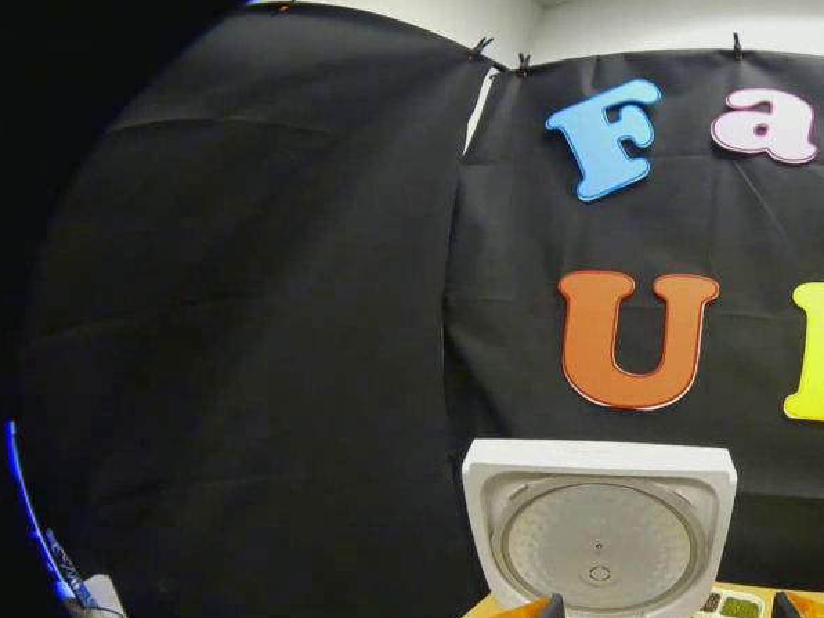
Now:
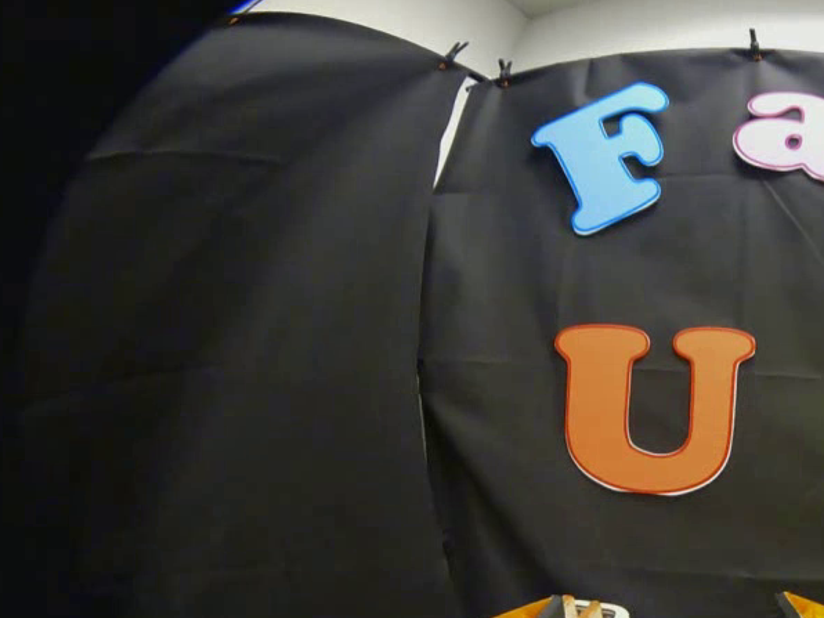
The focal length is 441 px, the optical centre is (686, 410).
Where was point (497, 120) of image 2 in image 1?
[516, 105]
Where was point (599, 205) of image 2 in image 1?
[599, 178]
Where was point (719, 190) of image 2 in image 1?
[698, 167]
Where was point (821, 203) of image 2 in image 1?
[781, 180]
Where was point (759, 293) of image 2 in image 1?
[725, 249]
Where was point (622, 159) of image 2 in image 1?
[620, 141]
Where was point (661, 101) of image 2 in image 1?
[654, 95]
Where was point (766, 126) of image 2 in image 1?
[739, 117]
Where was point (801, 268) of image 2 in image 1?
[761, 231]
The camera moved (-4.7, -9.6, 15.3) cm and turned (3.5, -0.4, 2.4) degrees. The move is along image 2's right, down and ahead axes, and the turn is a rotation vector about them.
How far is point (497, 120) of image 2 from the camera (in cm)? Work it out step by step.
Match in image 1: (516, 105)
Lens distortion: too large to triangulate
Depth ≈ 66.0 cm
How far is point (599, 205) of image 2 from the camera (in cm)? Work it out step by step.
Match in image 1: (599, 178)
Lens distortion: too large to triangulate
Depth ≈ 67.1 cm
